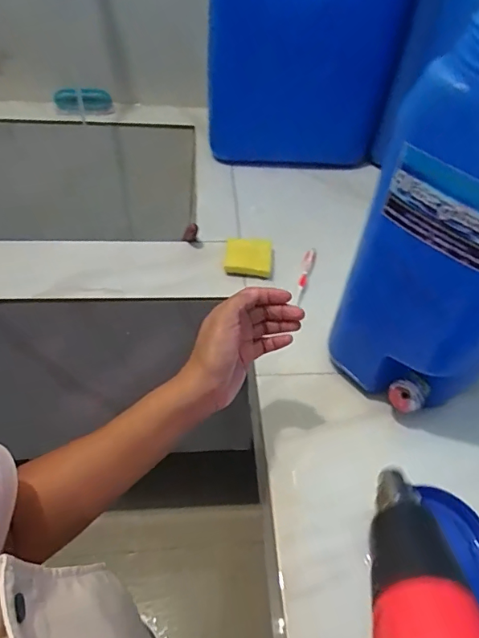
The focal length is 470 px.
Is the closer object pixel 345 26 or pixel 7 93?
pixel 345 26

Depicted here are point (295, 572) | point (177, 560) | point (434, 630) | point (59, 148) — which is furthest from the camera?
point (177, 560)

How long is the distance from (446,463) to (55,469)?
427 millimetres

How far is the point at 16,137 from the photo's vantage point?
1.053 m

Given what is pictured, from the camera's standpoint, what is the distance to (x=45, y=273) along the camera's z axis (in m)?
0.761

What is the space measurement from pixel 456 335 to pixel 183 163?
34.26 inches

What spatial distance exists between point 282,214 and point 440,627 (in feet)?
2.717

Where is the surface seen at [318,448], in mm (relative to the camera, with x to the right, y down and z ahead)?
(93, 152, 547)

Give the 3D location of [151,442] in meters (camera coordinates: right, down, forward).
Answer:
(-0.076, 0.106, 0.401)

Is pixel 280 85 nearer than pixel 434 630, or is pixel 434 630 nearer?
pixel 434 630

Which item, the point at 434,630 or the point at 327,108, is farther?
the point at 327,108

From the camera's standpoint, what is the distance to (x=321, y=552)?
1.563 ft

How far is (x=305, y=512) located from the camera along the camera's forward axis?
1.649 ft

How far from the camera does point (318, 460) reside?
53.8 centimetres

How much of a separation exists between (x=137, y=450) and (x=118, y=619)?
12.3 centimetres

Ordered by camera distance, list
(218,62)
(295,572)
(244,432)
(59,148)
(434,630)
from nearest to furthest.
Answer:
(434,630)
(295,572)
(218,62)
(244,432)
(59,148)

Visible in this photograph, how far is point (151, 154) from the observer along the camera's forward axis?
1.105 meters

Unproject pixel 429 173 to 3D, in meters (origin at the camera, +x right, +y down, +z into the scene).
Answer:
(0.155, -0.119, 0.379)

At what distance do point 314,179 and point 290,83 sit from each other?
0.188 metres

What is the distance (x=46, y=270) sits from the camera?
760 mm

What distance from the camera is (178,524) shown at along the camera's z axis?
1289mm

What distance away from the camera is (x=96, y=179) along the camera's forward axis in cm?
122.4

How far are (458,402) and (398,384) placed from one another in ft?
0.330
